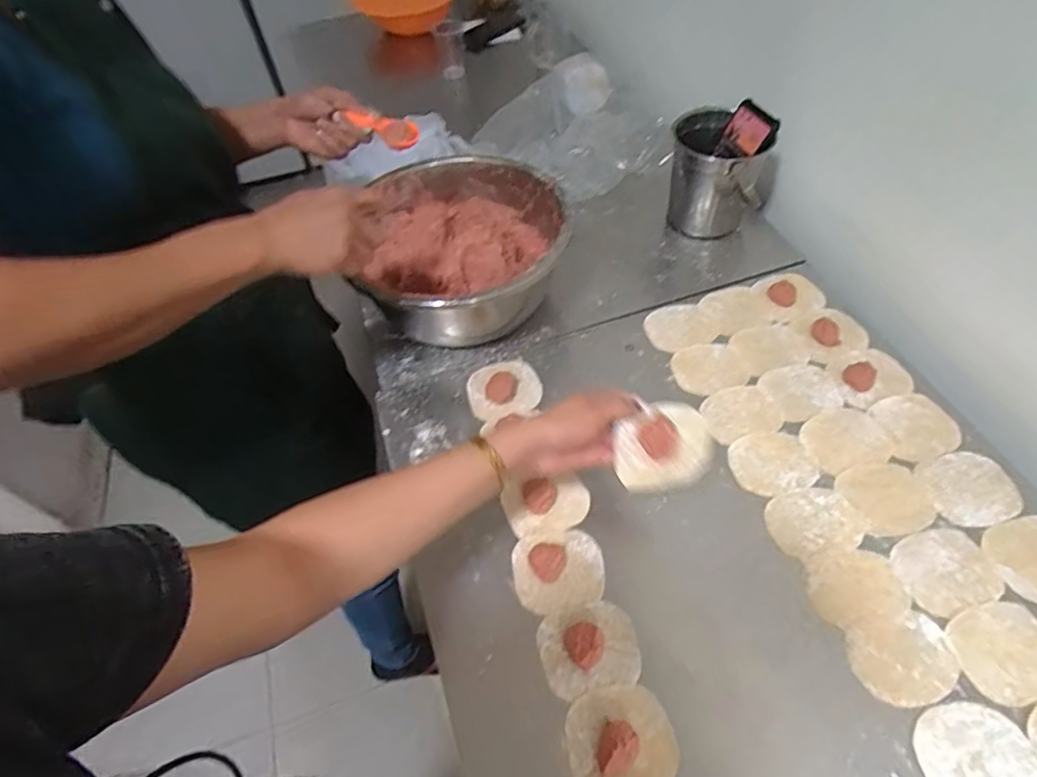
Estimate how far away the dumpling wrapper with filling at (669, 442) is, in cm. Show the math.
Edges: (612, 447), (714, 447)
Real size ≈ 9.1 cm
Size in the image = 714 - 612 = 102 px
Focal length ≈ 570 px
Depth = focal length * real size / size in the image = 570 * 9.1 / 102 = 50.9 cm
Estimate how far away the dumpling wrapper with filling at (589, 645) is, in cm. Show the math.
Edges: (542, 664), (636, 636)
Real size ≈ 8.6 cm
Size in the image = sqrt((636 - 542)^2 + (664 - 636)^2) = 98 px
Depth = focal length * real size / size in the image = 570 * 8.6 / 98 = 50.0 cm
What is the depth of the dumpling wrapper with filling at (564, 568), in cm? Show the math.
Edges: (512, 572), (605, 572)
Real size ≈ 8.8 cm
Size in the image = 605 - 512 = 93 px
Depth = focal length * real size / size in the image = 570 * 8.8 / 93 = 53.9 cm
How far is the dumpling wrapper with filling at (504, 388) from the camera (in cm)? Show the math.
Edges: (467, 400), (540, 380)
Real size ≈ 9.0 cm
Size in the image = sqrt((540 - 467)^2 + (400 - 380)^2) = 76 px
Depth = focal length * real size / size in the image = 570 * 9.0 / 76 = 67.5 cm
